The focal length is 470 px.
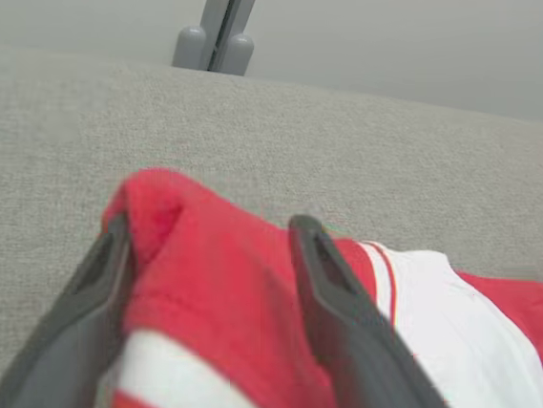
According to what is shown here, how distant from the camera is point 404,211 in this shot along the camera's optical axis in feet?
1.03

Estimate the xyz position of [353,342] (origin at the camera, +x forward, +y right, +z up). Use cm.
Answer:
(7.8, 1.3, -2.3)

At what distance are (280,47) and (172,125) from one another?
44.6 centimetres

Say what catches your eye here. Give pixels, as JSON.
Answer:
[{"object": "garment", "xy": [211, 295]}]

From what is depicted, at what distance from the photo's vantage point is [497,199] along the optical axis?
1.199 ft

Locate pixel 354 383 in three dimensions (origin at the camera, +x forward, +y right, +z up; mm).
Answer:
(74, 13, -28)

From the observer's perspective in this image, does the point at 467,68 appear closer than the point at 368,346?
No

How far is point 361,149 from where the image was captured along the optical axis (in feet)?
1.16

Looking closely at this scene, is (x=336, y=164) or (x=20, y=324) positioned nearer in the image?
(x=20, y=324)

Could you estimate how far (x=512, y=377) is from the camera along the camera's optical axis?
8.02 inches

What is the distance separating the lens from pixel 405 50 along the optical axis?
2.458ft

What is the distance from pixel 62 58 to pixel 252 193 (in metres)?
0.18

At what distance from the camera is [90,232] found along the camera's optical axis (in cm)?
22.5

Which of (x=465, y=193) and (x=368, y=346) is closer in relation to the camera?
(x=368, y=346)

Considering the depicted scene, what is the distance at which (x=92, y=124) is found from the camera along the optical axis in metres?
0.28

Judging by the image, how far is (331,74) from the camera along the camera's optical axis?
0.76 meters

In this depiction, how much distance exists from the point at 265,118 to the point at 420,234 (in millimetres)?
134

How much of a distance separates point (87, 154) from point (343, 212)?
15.7 centimetres
